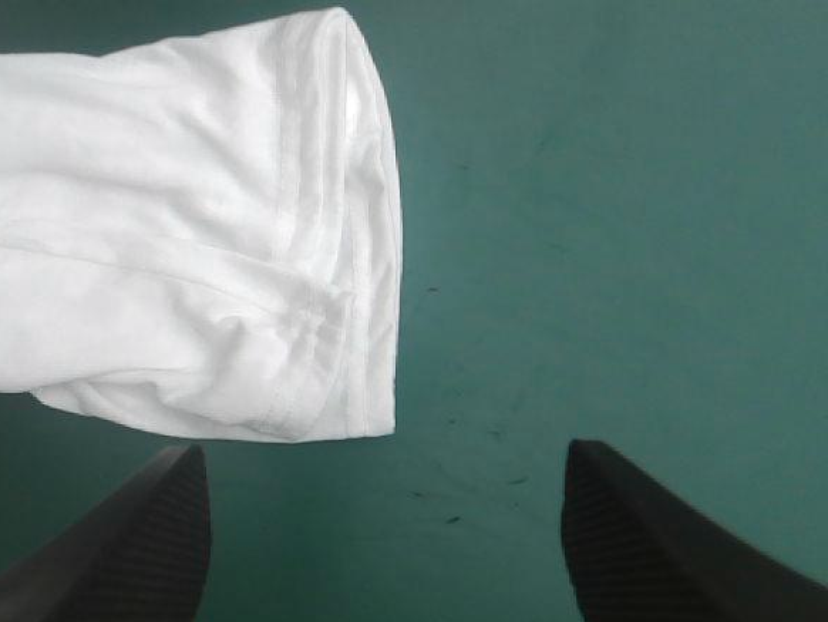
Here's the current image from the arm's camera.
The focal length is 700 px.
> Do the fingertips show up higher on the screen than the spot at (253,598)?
Yes.
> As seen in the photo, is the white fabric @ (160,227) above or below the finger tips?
The white fabric @ (160,227) appears above the finger tips in the photo.
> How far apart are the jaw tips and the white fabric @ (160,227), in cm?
Something like 20.3 cm.
